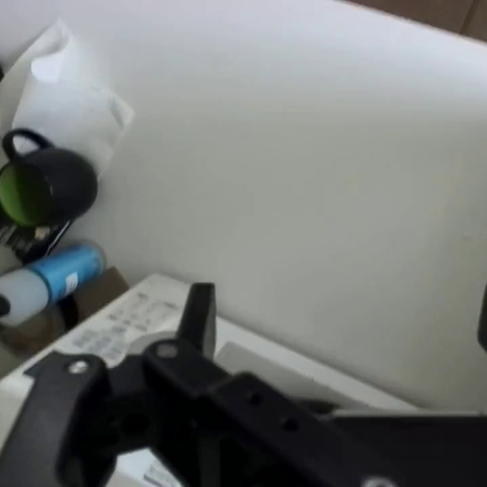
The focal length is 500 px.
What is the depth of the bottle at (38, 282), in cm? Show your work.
Actual size: about 5.8 cm
Edge pixels: (28, 265), (51, 302)
Size in the image = sqrt((51 - 28)^2 + (302 - 265)^2) = 44 px
Distance from the camera = focal length * actual size / size in the image = 500 * 5.8 / 44 = 65.9 cm
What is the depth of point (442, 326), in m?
0.629
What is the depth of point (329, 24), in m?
0.557
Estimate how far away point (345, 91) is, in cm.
57.5
